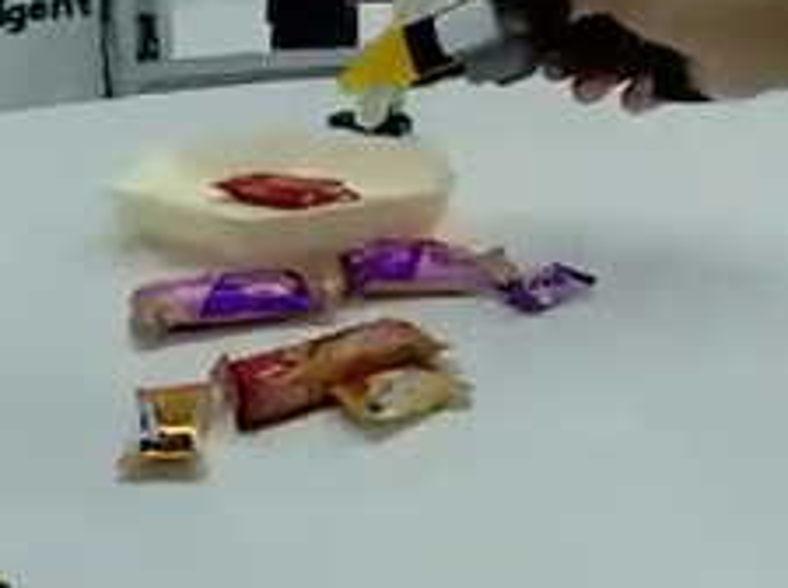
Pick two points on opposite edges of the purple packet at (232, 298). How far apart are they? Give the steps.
True size ≈ 8.2 cm
Opposite edges: (129, 313), (313, 288)
Size in pixels = √((313 - 129)² + (313 - 288)²) = 186 px
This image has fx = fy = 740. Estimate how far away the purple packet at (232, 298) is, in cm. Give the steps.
Depth = focal length · true size / size in pixels = 740 · 8.2 / 186 = 32.6 cm
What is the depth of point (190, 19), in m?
2.208
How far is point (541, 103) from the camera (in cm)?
93.0
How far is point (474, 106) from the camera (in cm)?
89.9
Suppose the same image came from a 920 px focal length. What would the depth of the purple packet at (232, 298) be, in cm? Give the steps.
Depth = focal length · true size / size in pixels = 920 · 8.2 / 186 = 40.6 cm
